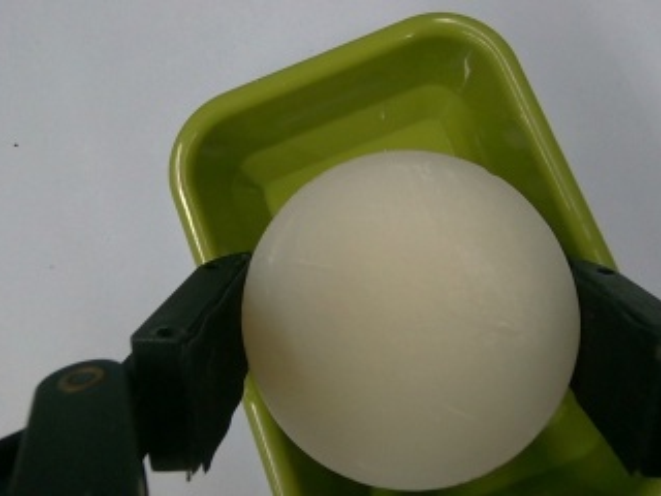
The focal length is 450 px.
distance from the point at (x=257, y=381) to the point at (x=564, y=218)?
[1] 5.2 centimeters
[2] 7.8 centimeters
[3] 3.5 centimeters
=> 2
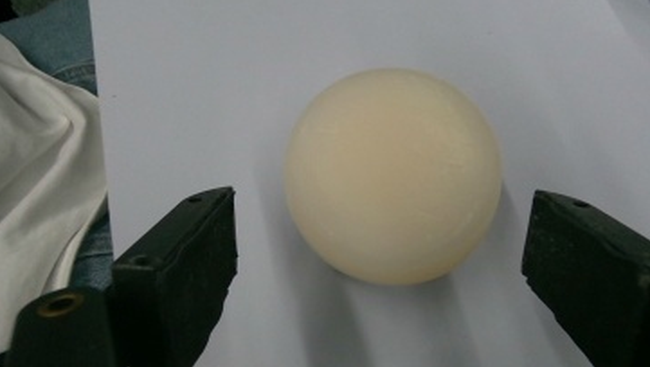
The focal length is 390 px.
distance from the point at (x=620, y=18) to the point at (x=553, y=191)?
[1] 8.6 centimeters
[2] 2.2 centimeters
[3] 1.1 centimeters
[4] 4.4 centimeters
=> 1
